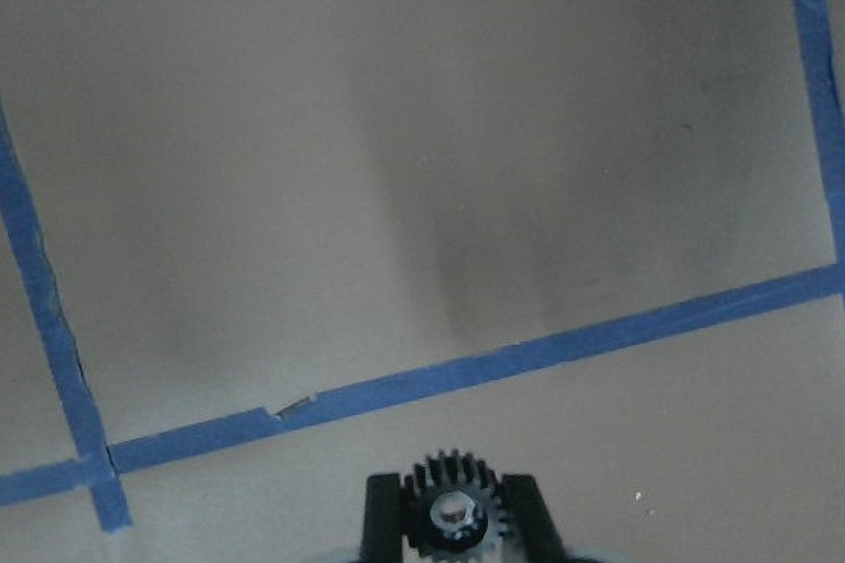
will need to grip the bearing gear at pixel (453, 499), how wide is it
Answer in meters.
Approx. 0.019 m.
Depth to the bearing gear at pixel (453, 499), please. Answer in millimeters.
Approx. 139 mm.
